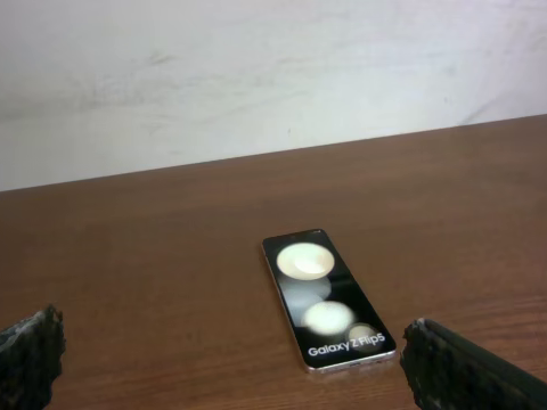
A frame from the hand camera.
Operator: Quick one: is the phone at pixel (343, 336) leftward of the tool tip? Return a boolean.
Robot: False
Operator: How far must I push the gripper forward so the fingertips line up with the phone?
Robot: Roughly 0.143m
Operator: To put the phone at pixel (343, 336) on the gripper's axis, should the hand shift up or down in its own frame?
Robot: Down
